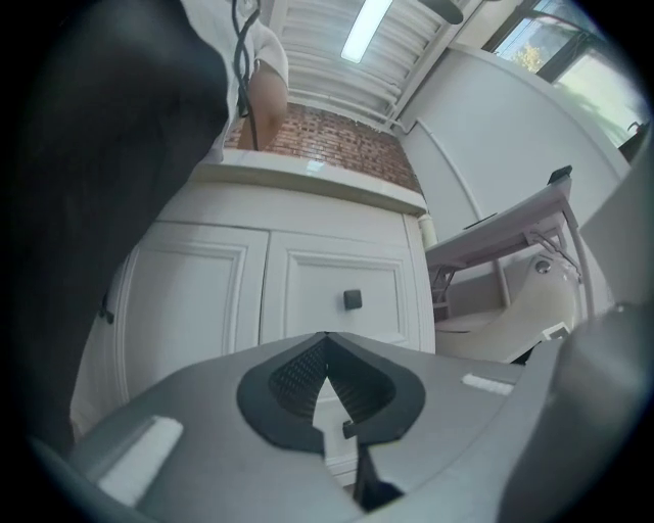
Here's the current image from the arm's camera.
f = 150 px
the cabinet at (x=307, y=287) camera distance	23 centimeters.
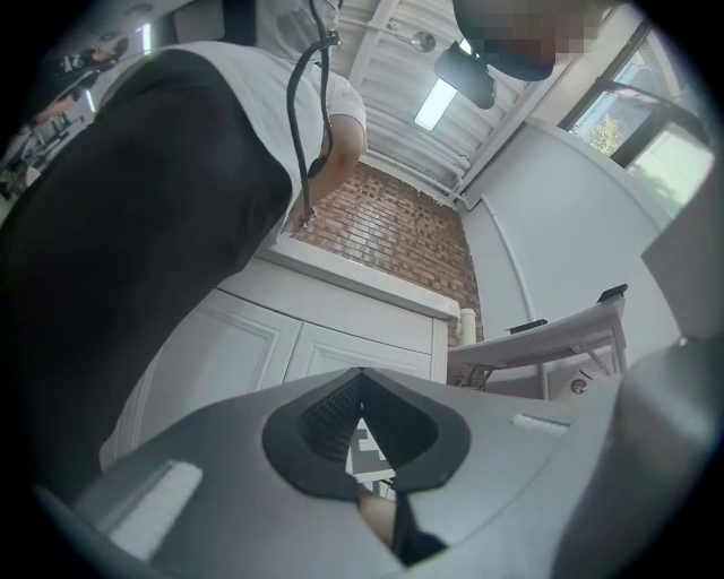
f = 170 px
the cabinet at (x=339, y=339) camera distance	31 centimeters.
